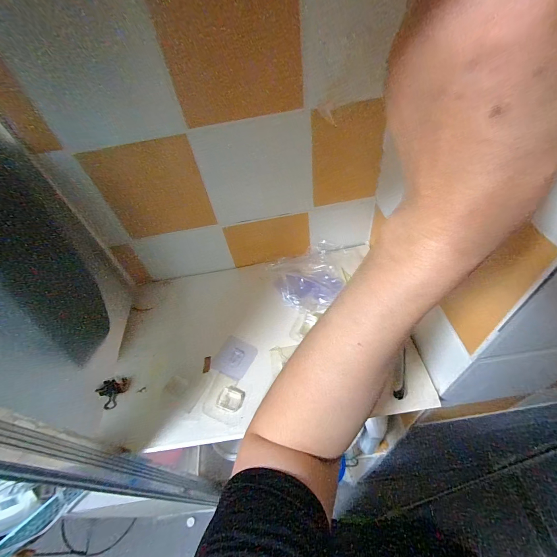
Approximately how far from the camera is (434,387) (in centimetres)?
36.5

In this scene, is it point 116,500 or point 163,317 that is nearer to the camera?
point 163,317

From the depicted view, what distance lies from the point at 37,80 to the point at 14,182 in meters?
0.139

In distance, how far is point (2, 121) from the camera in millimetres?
327

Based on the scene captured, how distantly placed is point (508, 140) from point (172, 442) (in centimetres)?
42.2

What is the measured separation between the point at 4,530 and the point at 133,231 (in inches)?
25.51

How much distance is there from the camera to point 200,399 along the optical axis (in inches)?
15.29

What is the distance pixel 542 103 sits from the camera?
0.327 feet

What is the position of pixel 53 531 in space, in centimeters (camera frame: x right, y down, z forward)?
(-76.0, 85.6, 96.8)

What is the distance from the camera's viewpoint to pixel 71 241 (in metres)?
0.407

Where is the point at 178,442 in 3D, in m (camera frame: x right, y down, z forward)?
(-0.125, 0.204, 0.357)

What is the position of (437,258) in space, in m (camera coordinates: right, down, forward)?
(0.078, -0.010, 0.141)

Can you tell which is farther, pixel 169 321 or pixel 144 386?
pixel 169 321

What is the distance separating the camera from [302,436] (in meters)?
0.222

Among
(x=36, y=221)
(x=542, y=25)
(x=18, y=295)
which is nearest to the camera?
(x=542, y=25)

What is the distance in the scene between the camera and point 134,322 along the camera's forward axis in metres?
0.488

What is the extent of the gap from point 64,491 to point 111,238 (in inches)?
22.36

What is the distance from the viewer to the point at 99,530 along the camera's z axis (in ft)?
3.583

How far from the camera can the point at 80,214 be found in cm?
43.1

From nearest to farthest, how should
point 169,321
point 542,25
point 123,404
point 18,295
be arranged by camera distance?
point 542,25 < point 18,295 < point 123,404 < point 169,321

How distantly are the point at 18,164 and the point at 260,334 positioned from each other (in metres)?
0.376

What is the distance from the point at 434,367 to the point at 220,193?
1.250 feet

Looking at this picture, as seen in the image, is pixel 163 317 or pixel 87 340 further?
pixel 163 317
